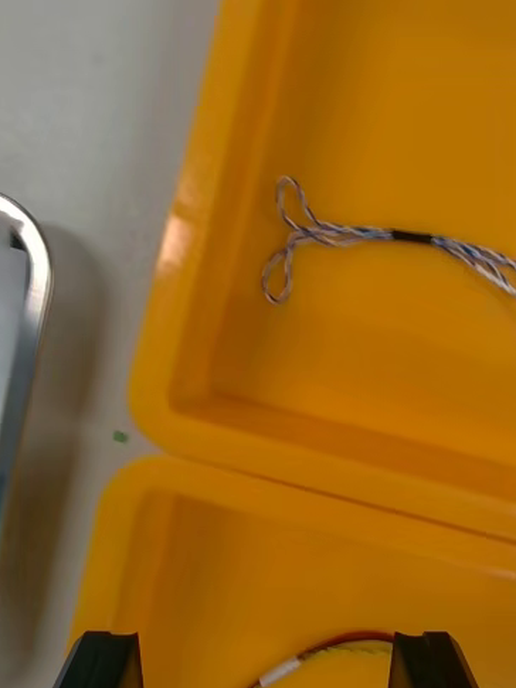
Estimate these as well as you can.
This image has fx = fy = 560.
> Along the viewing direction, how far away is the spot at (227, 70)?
Roughly 8.5 inches.
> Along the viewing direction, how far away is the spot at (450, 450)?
Roughly 10.6 inches.
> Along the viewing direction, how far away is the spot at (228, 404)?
Roughly 10.4 inches.
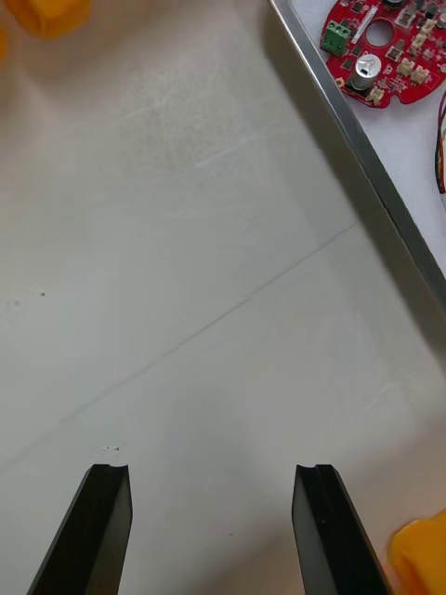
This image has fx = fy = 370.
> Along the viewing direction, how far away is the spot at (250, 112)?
Roughly 10.1 inches.
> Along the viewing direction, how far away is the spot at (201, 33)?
Roughly 9.8 inches.
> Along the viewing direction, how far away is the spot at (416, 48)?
Roughly 9.2 inches.
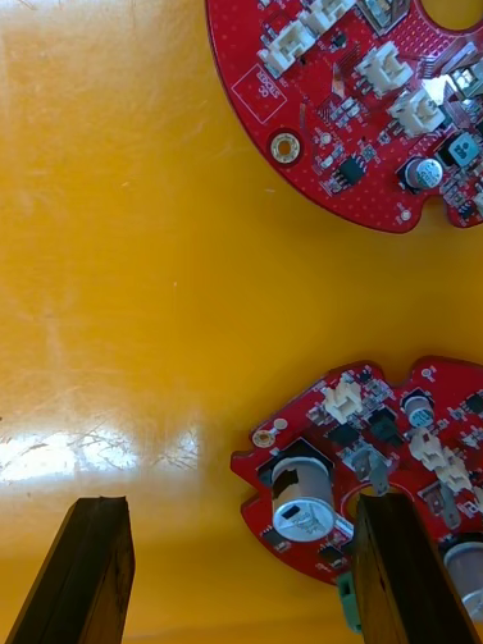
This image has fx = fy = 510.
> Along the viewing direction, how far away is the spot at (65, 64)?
Roughly 4.1 inches.
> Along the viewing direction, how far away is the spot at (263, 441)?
Roughly 5.5 inches.
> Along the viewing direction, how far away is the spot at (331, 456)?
Roughly 5.6 inches.
